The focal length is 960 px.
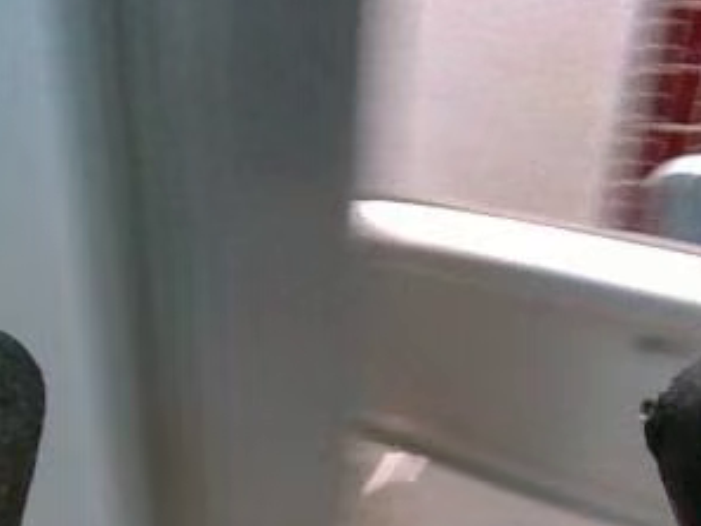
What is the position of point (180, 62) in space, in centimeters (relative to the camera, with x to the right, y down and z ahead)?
(-2.4, -2.8, 13.6)

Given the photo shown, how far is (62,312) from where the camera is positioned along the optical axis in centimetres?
15.2

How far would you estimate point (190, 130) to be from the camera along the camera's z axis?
0.141 meters

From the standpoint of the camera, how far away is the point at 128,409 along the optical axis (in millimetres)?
157

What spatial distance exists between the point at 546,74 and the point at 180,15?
2.465 ft

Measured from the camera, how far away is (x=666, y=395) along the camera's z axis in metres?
0.102

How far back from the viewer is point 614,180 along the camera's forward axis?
0.869 metres

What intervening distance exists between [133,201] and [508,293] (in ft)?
0.705

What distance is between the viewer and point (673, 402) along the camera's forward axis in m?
0.099

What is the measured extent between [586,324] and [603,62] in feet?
1.803

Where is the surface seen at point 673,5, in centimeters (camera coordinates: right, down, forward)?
(25.5, -20.2, 80.5)

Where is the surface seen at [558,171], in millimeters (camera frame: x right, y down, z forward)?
(183, -80, 882)

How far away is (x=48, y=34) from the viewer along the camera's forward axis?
5.24 inches

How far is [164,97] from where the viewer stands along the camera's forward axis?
13.8cm

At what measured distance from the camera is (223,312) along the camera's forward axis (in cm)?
15.6
